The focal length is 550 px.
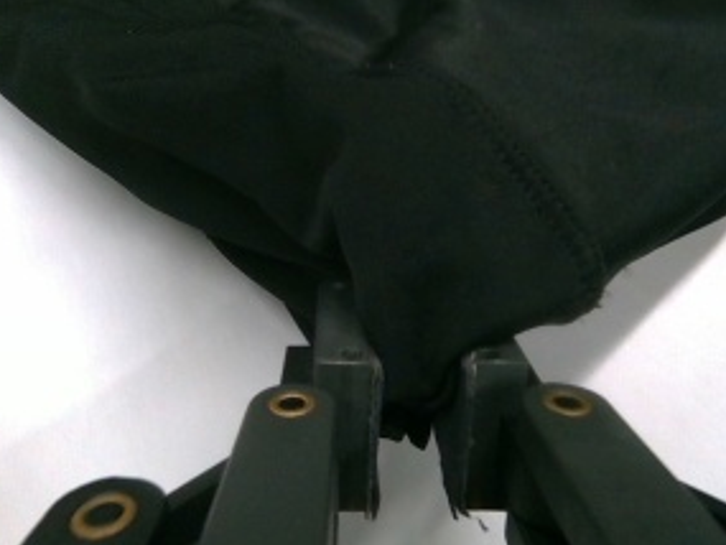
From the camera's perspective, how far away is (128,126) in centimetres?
9.6

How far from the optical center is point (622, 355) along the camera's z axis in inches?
5.17

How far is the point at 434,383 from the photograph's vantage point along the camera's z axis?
0.253 ft

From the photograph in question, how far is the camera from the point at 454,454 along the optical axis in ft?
0.25

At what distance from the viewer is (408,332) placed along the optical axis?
0.08 metres

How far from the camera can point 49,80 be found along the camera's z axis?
0.349 ft

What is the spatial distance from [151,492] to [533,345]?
0.09 meters

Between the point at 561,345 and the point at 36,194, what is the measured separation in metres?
0.13

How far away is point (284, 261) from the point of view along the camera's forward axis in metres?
0.10

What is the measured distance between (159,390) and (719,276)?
0.14 meters

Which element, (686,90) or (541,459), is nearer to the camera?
(541,459)

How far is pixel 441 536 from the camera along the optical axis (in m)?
0.11

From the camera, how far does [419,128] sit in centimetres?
8.6

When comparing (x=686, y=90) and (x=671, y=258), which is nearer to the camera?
(x=686, y=90)

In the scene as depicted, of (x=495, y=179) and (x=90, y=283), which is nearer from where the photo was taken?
(x=495, y=179)

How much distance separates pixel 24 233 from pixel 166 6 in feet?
0.20

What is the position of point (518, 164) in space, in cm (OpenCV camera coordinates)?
(2.2, -1.6, 8.2)

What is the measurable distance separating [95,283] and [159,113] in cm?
4.7

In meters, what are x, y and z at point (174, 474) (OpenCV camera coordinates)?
(-0.037, 0.039, 0.105)

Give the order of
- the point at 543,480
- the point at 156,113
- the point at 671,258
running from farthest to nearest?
the point at 671,258 → the point at 156,113 → the point at 543,480

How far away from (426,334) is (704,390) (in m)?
0.09

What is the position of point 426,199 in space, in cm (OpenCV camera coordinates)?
(0.9, -1.0, 8.1)

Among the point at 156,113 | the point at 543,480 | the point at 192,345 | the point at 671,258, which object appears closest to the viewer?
the point at 543,480
